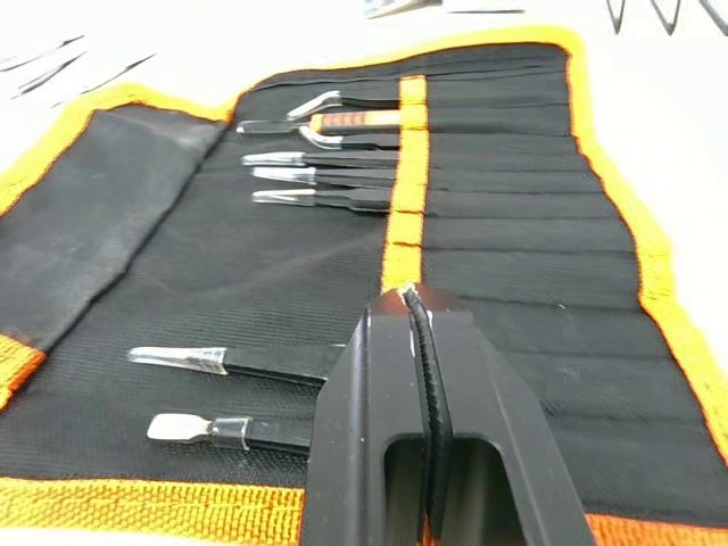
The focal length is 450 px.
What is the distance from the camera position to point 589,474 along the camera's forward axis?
3.48 inches

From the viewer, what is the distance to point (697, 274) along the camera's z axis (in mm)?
125

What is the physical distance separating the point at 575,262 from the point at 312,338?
0.077 m

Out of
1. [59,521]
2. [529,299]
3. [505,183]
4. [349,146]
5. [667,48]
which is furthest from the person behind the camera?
[667,48]

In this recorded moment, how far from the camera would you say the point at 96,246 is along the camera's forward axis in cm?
15.2

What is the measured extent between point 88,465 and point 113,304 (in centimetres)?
5.1

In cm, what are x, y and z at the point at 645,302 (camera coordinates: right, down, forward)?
(7.5, 0.9, 11.7)

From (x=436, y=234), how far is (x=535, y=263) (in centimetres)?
3.0

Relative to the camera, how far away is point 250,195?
17.0 cm

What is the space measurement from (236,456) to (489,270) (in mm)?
82

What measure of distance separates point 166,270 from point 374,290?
69 mm

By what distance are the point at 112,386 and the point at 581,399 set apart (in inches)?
4.50

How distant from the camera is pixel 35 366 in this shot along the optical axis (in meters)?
0.119

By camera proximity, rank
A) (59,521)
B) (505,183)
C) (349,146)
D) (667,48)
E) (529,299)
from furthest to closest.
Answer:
1. (667,48)
2. (349,146)
3. (505,183)
4. (529,299)
5. (59,521)

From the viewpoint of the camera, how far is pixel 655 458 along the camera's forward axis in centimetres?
9.0

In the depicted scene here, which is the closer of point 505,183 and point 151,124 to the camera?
point 505,183

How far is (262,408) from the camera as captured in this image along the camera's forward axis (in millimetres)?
106

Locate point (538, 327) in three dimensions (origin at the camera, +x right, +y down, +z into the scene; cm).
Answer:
(4.4, 1.5, 11.3)

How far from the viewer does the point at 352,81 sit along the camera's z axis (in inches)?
8.37

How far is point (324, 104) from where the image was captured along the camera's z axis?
206mm

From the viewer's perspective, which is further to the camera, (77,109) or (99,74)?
(99,74)

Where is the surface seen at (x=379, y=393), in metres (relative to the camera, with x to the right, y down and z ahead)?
(0.002, 0.017, 0.061)
